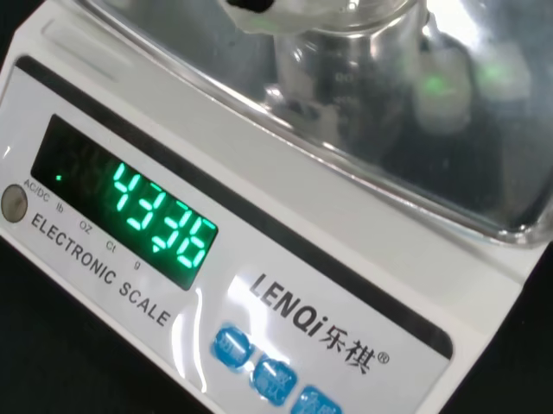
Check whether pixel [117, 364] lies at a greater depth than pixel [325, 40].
Yes
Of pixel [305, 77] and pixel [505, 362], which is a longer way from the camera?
Pixel [505, 362]
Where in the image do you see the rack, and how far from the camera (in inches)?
No rack visible
